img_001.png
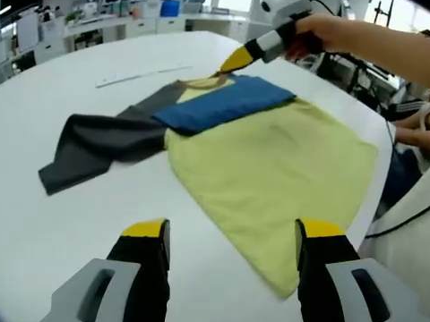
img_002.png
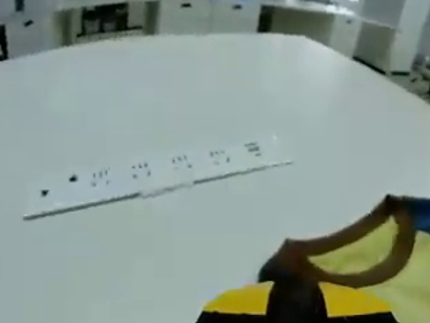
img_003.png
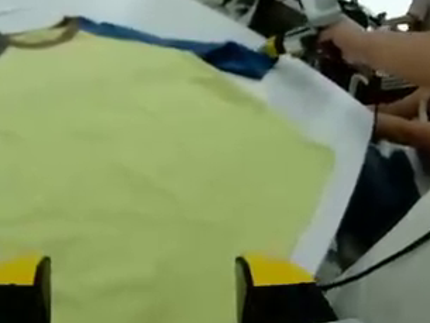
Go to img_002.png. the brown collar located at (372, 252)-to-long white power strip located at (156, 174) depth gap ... 81 mm
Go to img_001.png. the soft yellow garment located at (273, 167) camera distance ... 254 mm
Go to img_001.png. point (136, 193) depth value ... 208 mm
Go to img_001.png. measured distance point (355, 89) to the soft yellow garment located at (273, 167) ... 1915 mm
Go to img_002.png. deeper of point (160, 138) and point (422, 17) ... Point (422, 17)
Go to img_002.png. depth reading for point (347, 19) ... 2373 mm
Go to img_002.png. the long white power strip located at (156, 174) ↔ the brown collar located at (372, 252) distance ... 207 mm
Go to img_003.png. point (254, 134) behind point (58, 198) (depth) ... 152 mm
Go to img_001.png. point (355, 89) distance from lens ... 1439 mm
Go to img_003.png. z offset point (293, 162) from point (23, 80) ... 78 mm
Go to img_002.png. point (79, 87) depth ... 441 mm
